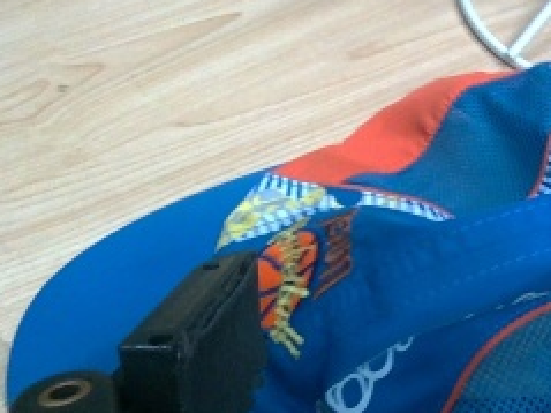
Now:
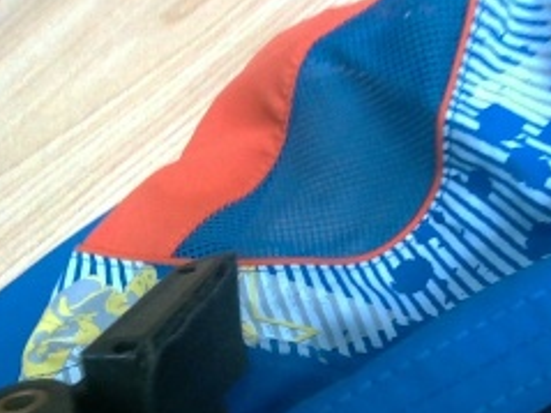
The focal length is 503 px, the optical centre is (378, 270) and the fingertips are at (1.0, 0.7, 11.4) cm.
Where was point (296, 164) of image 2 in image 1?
[433, 163]
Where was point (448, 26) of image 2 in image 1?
out of view
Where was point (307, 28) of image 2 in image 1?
[461, 81]
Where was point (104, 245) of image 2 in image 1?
[288, 173]
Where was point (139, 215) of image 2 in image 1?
[314, 166]
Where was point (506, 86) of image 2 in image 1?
out of view
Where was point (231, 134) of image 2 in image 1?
[385, 138]
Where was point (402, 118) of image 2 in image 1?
[522, 142]
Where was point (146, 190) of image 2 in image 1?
[316, 155]
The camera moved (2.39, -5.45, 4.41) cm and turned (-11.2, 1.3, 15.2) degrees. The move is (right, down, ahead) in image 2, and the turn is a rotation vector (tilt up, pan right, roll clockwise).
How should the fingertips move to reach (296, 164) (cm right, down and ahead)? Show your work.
Same point in image 1: (433, 163)
Lens distortion: small
Corrected for the turn = (433, 163) rotated by (11.2, -1.3, -15.2) degrees = (379, 46)
Disparity in y = 46 − 164 = -118 px
Pixels from centre = 46 − 270 = -224 px
Depth = (focal length × move down − pixels from centre × move ahead) ÷ disparity = (503 × (-5.45) − (-224) × 4.41) ÷ (-118) = (-2741.35 − (-987.84)) ÷ (-118) = -1753.51 ÷ (-118) = 14.9 cm
Right of the camera = (x − centre x) × depth ÷ focal length = (296 − 378) × 14.9 ÷ 503 = -2.4 cm
Down from the camera = (y − centre y) × depth ÷ focal length = (164 − 270) × 14.9 ÷ 503 = -3.1 cm
Offset = (right, down, depth) − fingertips = (-2.4, -3.1, 14.9) − (1.0, 0.7, 11.4) = (-3.4, -3.8, 3.5) cm
Between the fingers? no
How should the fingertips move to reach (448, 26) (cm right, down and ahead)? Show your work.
Same point in image 1: out of view, so can't triangulate
Depth by eye ≈ 12.5 cm
Right of the camera = (x − centre x) × depth ÷ focal length = (448 − 378) × 12.5 ÷ 503 = 1.7 cm
Down from the camera = (y − centre y) × depth ÷ focal length = (26 − 270) × 12.5 ÷ 503 = -6.1 cm
Offset = (right, down, depth) − fingertips = (1.7, -6.1, 12.5) − (1.0, 0.7, 11.4) = (0.7, -6.8, 1.1) cm
Between the fingers? no
